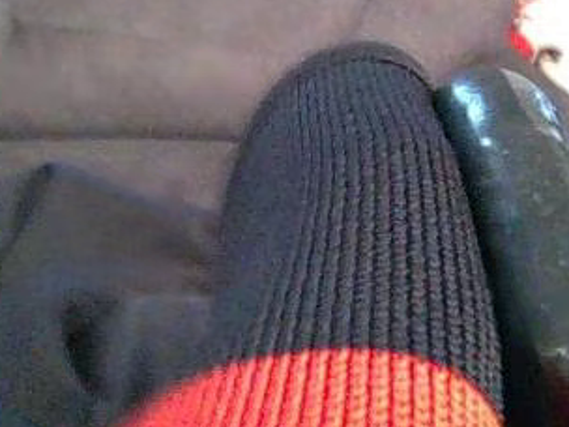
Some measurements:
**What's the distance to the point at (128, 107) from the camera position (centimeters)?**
It's about 88.3 cm away.

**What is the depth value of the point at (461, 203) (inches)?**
The camera is 2.7 in from the point at (461, 203).

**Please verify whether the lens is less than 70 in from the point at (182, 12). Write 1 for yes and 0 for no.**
1

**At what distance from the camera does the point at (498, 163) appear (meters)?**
Looks like 0.071 m.

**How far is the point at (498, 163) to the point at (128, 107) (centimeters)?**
Close to 84.5 cm.

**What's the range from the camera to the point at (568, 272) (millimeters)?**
It's about 62 mm away.

